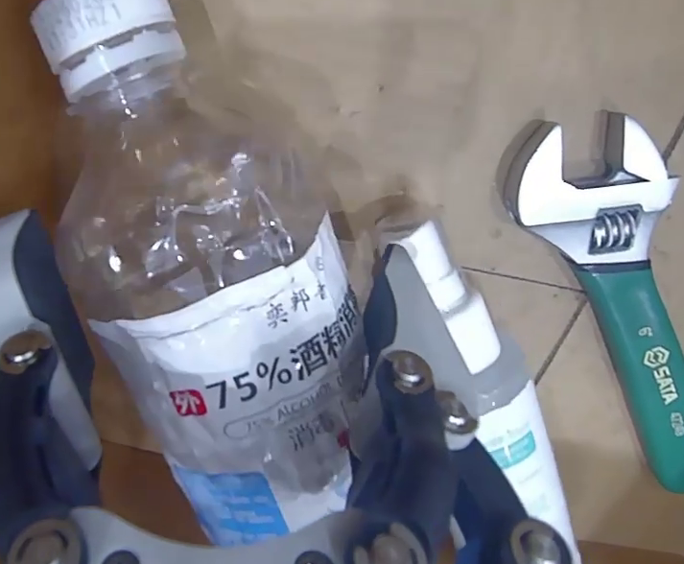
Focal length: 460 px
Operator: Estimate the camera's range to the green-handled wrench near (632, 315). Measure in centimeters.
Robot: 16.6 centimeters
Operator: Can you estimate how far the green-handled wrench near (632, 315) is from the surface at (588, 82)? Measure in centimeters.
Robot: 7.4 centimeters
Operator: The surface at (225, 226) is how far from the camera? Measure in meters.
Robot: 0.093 meters
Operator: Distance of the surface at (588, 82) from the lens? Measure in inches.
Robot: 5.4 inches
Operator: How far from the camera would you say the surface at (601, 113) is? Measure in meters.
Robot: 0.143 meters
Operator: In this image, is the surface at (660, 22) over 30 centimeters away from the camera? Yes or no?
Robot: no
